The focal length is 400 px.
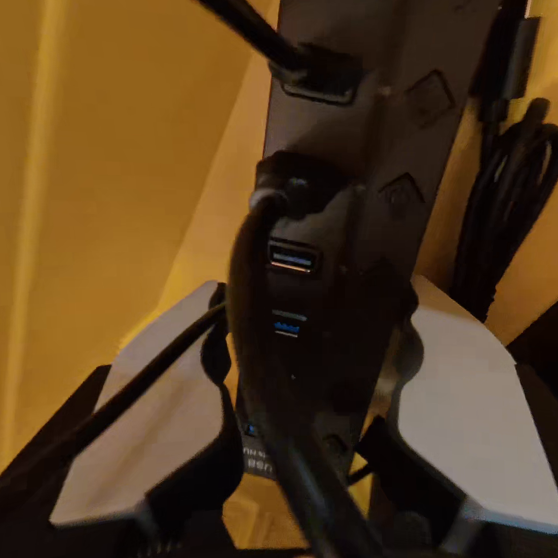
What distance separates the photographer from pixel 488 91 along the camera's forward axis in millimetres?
103

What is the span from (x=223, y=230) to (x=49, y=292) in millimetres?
64

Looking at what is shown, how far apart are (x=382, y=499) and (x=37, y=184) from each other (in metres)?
0.171

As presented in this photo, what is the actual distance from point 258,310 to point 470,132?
0.090m

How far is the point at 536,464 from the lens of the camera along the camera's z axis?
62mm

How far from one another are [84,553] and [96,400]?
32 mm

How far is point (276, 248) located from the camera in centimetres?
10.9

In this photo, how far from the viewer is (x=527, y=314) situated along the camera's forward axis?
0.136m

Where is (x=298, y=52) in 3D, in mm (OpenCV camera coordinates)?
(5, -47, 87)

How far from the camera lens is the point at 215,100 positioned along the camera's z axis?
0.120m

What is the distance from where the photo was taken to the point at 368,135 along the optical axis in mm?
93

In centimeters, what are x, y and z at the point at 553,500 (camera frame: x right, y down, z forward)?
(4.4, 3.5, 5.7)

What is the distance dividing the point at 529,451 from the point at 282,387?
0.160 ft

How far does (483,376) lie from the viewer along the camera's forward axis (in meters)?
0.081

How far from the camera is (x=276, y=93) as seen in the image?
9.4 centimetres

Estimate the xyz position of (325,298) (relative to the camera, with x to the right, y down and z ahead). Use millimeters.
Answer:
(14, 6, 114)

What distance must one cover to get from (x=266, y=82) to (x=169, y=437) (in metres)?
0.101

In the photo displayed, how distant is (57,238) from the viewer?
9.7 centimetres
